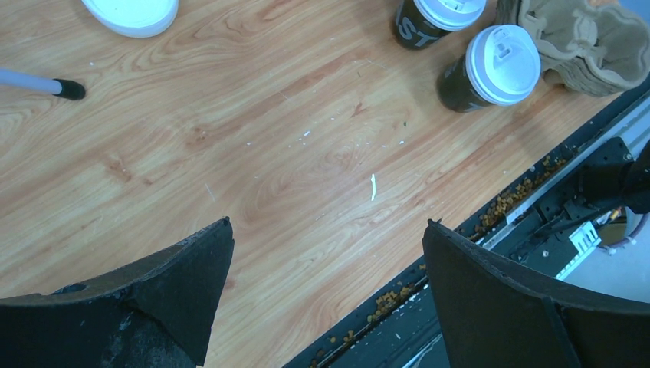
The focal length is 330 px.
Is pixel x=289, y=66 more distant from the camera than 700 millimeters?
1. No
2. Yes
1
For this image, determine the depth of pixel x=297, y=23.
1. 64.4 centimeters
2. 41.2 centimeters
2
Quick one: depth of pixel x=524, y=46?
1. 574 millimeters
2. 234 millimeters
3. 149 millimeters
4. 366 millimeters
4
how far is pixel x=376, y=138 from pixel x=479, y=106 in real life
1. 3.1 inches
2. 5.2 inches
2
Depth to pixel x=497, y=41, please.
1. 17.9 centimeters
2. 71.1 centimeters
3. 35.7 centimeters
3
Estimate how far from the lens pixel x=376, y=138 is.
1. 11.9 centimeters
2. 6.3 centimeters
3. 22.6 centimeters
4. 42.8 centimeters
4
